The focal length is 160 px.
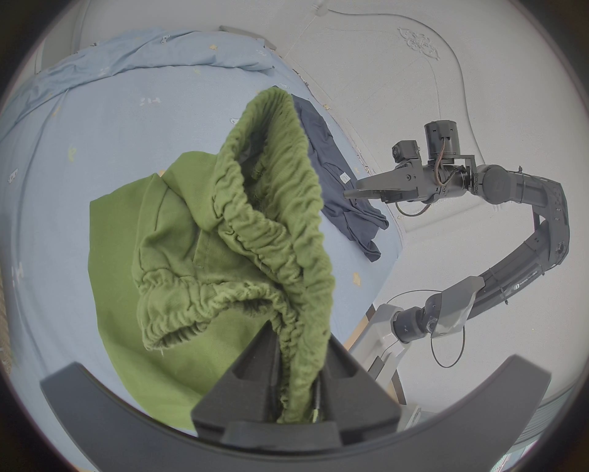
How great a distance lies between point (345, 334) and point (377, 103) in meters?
0.85

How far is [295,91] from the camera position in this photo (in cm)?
55.3

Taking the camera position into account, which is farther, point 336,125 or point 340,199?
point 336,125

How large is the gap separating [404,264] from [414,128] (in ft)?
1.83

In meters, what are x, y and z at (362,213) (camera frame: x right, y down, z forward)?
(0.205, -0.068, 0.455)

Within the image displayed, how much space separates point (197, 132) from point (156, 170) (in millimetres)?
124

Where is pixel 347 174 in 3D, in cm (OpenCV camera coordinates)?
(18.2, -21.2, 50.7)

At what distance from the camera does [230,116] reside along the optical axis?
31.7cm

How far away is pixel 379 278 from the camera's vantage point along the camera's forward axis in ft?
1.42

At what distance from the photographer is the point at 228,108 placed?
1.055ft

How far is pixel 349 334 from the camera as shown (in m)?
0.31

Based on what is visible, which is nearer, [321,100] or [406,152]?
[406,152]

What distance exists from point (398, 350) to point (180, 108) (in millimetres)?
781

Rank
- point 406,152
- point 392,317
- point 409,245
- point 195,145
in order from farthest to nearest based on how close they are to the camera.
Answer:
point 409,245 > point 392,317 > point 195,145 > point 406,152

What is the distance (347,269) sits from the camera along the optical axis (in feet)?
1.20

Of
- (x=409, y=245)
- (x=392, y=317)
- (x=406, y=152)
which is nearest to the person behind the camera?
(x=406, y=152)

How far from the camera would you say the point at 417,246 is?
0.57m

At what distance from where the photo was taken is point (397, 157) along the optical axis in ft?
0.66

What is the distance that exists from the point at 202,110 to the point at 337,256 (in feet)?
1.54

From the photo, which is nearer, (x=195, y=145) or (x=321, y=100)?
(x=195, y=145)

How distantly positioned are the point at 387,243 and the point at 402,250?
13.2 cm

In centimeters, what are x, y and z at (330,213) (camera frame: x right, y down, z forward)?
(8.8, -5.6, 37.8)

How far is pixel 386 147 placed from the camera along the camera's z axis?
1.876ft
